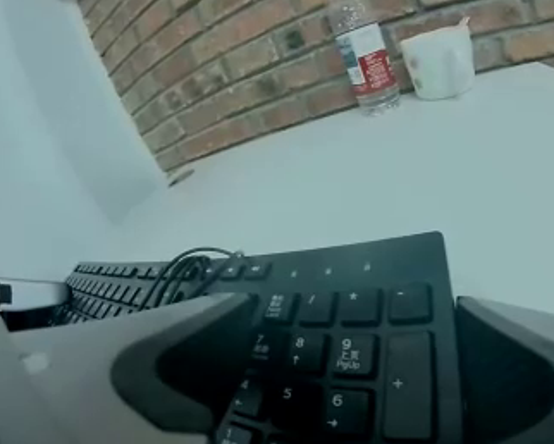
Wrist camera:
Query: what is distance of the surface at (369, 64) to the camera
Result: Around 28.3cm.
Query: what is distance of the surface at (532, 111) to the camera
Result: Around 15.7cm.
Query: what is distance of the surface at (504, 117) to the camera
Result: Around 17.5cm.
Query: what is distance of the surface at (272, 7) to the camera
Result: Around 35.5cm.
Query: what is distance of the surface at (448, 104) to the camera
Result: Around 25.5cm.
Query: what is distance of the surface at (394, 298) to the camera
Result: Around 9.7cm.
